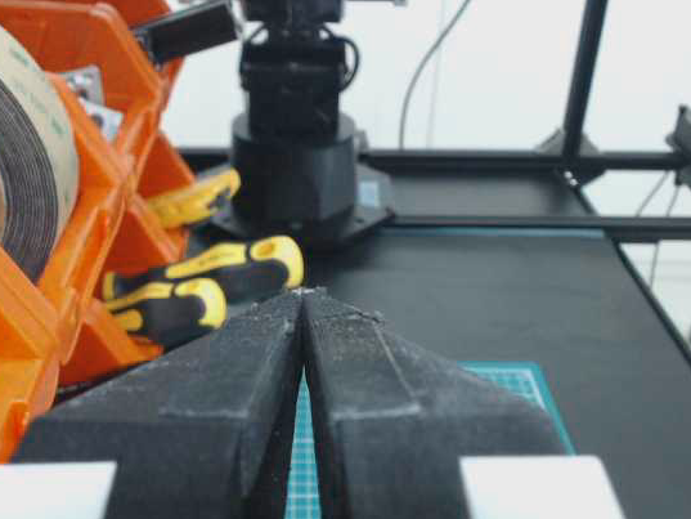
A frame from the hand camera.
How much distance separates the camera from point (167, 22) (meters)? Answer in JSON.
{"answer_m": 0.390}

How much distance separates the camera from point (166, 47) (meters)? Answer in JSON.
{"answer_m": 0.395}

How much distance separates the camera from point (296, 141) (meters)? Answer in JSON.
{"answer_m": 0.701}

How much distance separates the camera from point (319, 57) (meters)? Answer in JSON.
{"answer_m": 0.654}

